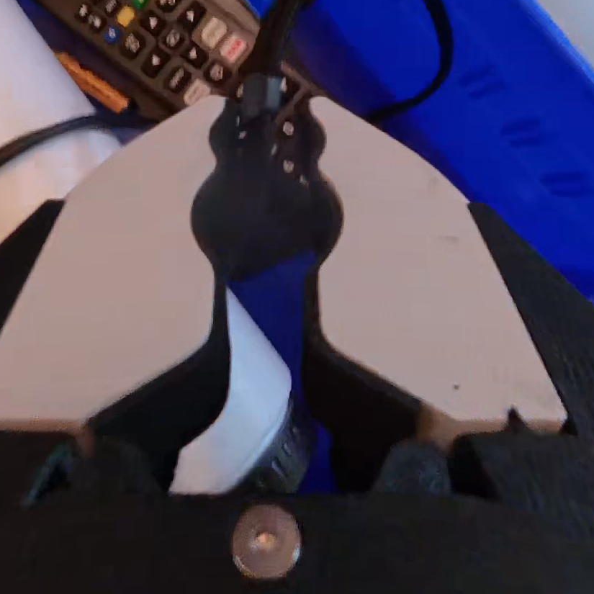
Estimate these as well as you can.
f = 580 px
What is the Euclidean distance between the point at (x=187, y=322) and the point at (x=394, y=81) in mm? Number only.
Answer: 198
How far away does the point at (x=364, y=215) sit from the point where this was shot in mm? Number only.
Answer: 92
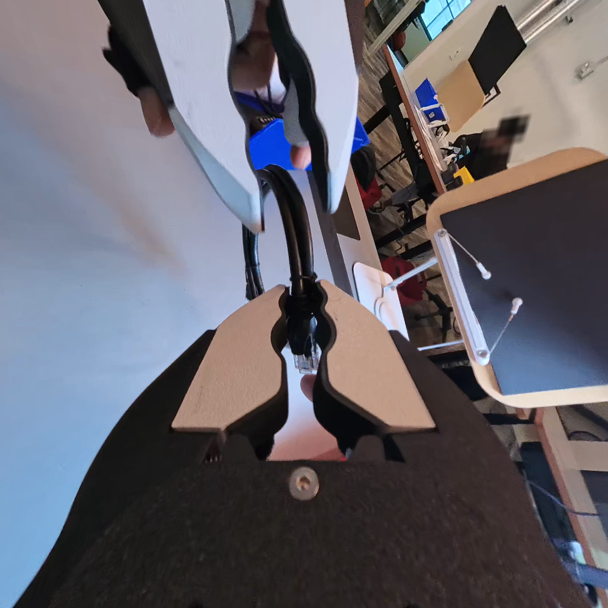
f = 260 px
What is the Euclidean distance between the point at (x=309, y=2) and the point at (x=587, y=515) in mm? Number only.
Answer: 2109
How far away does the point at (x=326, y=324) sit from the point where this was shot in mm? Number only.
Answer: 98
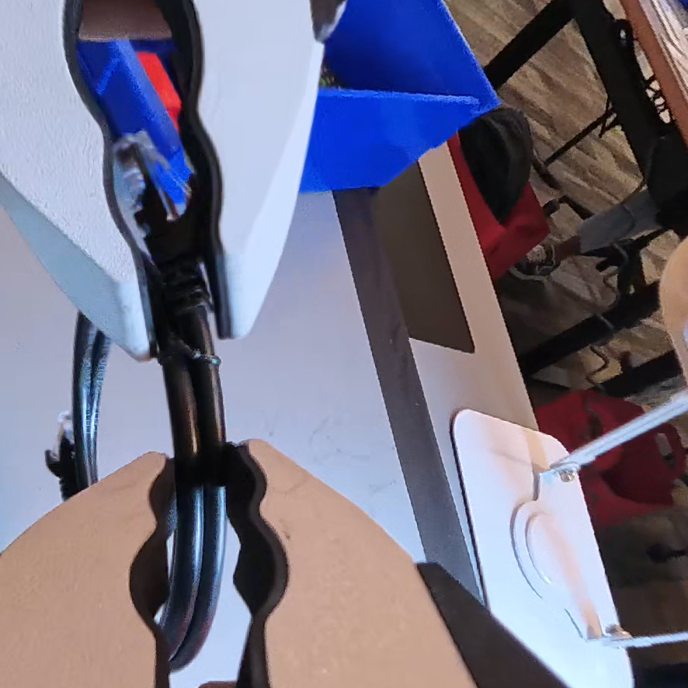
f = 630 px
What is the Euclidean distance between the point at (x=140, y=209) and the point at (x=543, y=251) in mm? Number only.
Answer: 2619
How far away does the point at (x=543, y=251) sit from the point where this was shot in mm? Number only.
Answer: 2648
